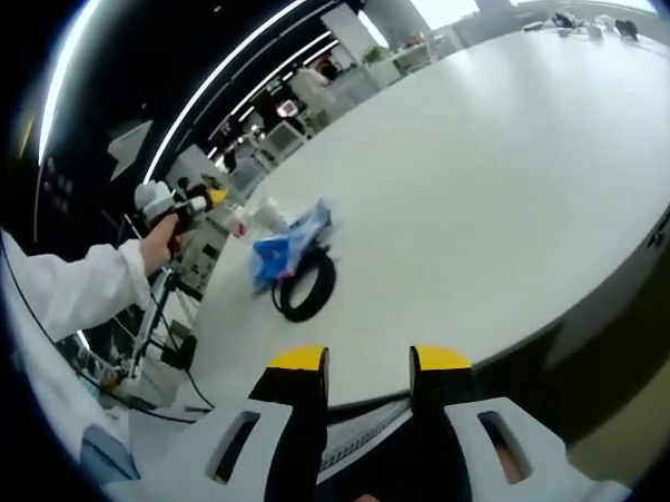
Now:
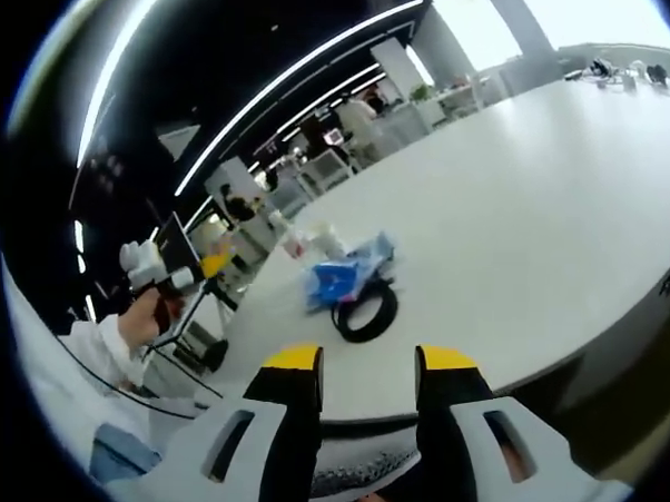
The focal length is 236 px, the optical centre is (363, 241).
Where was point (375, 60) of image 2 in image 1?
[326, 28]
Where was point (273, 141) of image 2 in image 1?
[227, 123]
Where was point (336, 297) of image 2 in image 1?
[276, 274]
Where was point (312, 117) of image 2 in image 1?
[263, 92]
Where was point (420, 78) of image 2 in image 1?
[372, 40]
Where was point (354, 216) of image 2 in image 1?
[301, 184]
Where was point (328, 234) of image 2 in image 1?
[268, 207]
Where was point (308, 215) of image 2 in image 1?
[259, 191]
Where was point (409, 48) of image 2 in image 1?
[361, 13]
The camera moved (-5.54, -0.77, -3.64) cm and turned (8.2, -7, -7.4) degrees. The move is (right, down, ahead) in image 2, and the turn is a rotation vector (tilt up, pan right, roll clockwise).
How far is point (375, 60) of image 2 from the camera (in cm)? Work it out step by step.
Same point in image 1: (326, 28)
Lens distortion: too large to triangulate
Estimated depth ≈ 465.9 cm
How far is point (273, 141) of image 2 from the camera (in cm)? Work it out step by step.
Same point in image 1: (227, 123)
Lens distortion: too large to triangulate
Estimated depth ≈ 337.4 cm
